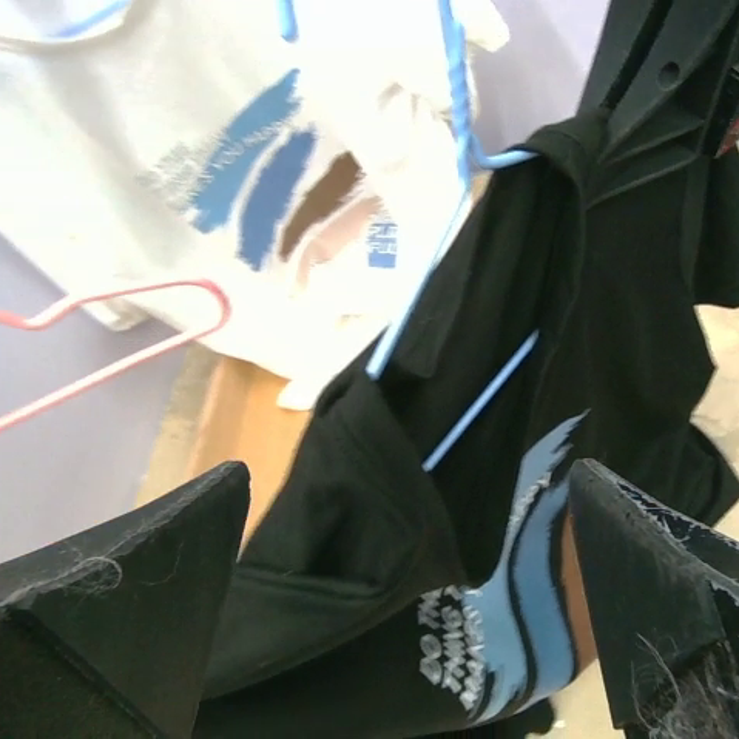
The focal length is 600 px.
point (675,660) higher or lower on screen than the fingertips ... Lower.
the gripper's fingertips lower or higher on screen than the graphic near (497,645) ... Higher.
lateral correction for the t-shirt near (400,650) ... Left.
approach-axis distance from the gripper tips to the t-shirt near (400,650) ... 0.017 m.
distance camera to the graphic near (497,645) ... 0.350 m.
